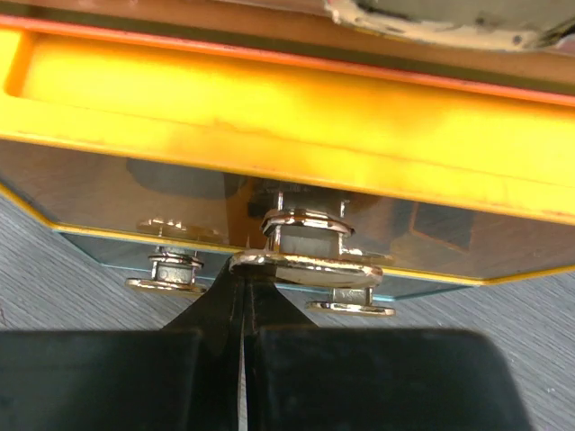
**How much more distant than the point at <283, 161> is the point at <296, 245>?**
Depth-wise, the point at <296, 245> exceeds the point at <283, 161> by 0.022 metres.

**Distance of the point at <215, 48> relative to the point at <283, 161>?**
The vector from the point at <283, 161> to the point at <215, 48> has a length of 0.025 metres.

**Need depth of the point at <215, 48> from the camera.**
The picture puts the point at <215, 48> at a depth of 0.072 metres.

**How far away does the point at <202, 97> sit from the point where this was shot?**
Relative to the camera, the point at <202, 97> sits at a depth of 0.074 metres.

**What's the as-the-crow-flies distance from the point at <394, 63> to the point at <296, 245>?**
The distance of the point at <394, 63> from the point at <296, 245> is about 0.044 metres.

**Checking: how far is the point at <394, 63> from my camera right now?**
Relative to the camera, the point at <394, 63> sits at a depth of 0.077 metres.

